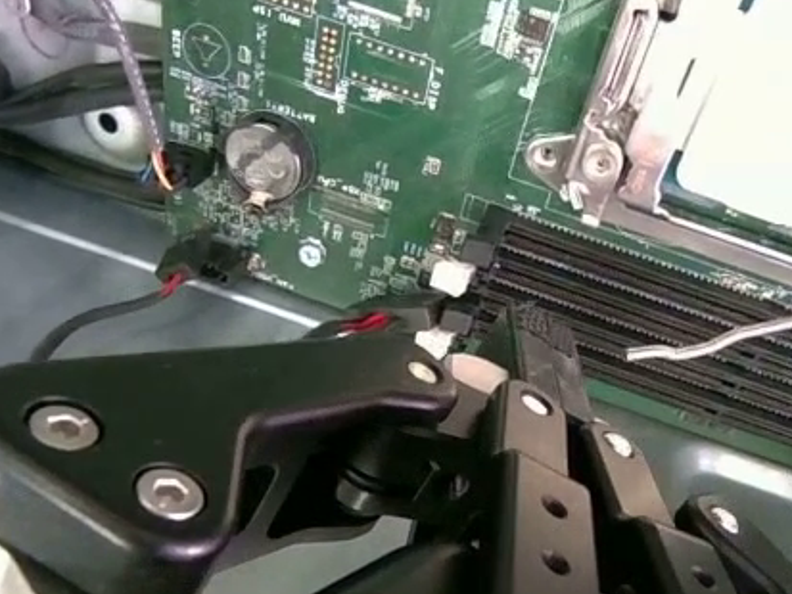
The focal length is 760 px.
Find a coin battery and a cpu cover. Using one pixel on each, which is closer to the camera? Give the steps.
Coin battery: at (263, 158), depth ≈ 18.7 cm
Cpu cover: at (633, 54), depth ≈ 15.3 cm
Depths: 15.3 < 18.7
Closer to the camera: cpu cover
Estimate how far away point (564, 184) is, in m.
0.179
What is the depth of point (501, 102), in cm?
17.1
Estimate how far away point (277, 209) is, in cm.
20.1
